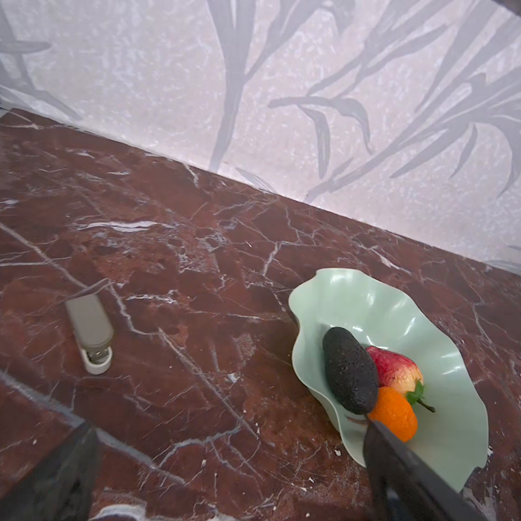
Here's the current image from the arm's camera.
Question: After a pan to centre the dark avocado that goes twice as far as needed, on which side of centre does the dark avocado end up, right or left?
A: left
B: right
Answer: A

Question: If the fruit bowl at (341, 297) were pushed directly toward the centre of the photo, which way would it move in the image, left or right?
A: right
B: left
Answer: B

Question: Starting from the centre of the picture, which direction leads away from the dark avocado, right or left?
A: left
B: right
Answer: A

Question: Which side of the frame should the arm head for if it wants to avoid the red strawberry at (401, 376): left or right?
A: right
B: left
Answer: B

